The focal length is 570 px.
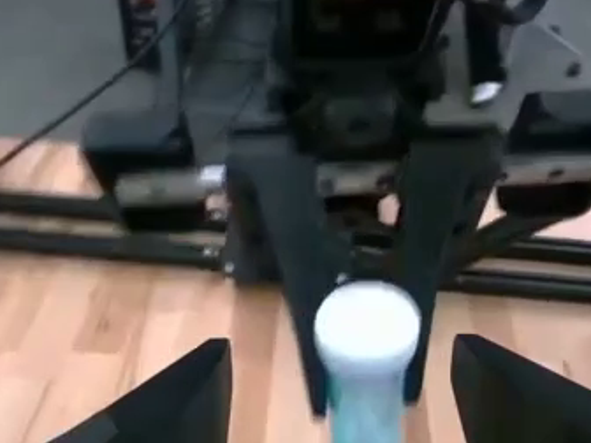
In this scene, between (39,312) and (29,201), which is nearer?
(39,312)

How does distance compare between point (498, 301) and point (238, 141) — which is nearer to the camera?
point (238, 141)

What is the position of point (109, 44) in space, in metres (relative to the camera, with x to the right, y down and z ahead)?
(-0.897, -0.850, 2.794)

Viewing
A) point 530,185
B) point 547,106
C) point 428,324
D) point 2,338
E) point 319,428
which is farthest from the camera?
point 2,338

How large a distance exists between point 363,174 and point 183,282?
38.1cm

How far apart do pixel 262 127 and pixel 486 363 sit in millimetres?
124

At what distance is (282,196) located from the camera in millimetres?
179

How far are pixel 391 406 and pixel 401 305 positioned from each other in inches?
1.21

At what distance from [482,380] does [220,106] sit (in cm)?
219.2

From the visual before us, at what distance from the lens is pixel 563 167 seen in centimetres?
20.4

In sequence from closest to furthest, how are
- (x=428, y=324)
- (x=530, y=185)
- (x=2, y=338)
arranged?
(x=428, y=324) < (x=530, y=185) < (x=2, y=338)

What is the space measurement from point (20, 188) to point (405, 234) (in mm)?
573

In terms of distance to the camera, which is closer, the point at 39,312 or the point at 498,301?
the point at 39,312

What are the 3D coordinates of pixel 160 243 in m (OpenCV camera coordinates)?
(-0.136, 0.023, 0.575)

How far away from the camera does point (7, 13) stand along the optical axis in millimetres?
2980

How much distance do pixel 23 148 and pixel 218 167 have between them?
1.852ft

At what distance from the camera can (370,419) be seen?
0.155 metres

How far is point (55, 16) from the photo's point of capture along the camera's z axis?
2.983 m

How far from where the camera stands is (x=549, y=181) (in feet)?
0.691

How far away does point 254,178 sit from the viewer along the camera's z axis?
180 mm

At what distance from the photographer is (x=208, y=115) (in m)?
2.163

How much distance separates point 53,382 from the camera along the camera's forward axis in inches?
18.11

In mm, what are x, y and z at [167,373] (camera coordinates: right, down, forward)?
(-20, 24, 86)
